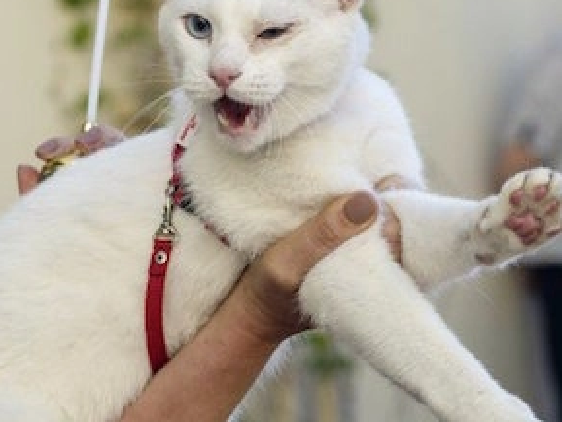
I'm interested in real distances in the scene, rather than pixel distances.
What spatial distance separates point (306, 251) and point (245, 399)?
0.72 ft

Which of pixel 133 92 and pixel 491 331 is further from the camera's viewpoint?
pixel 491 331

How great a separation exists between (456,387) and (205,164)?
1.20 ft

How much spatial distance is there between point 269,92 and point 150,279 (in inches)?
9.4

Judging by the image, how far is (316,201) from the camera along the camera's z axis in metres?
2.16

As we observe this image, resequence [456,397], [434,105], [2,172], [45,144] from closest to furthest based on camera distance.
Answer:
[456,397] → [45,144] → [2,172] → [434,105]

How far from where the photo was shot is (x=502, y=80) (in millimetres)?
6935

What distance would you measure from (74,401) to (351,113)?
424 millimetres

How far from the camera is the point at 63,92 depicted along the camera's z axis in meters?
4.91

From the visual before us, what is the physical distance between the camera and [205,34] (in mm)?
2155

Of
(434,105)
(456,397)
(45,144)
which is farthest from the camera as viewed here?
(434,105)

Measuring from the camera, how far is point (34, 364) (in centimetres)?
213

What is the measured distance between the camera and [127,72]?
5.16 meters

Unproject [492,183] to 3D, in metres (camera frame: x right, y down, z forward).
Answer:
(0.68, -0.09, 6.75)

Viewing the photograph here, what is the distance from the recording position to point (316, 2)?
84.7 inches

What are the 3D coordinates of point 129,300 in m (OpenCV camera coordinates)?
(-0.16, 0.09, 2.16)

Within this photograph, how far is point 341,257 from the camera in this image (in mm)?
2085

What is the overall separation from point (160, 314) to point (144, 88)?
286cm

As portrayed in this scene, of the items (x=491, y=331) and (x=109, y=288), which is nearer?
(x=109, y=288)

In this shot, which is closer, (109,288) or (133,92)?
(109,288)

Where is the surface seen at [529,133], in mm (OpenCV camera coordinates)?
(785, -247, 6652)

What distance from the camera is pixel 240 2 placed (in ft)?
6.99

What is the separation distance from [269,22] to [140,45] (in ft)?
10.0
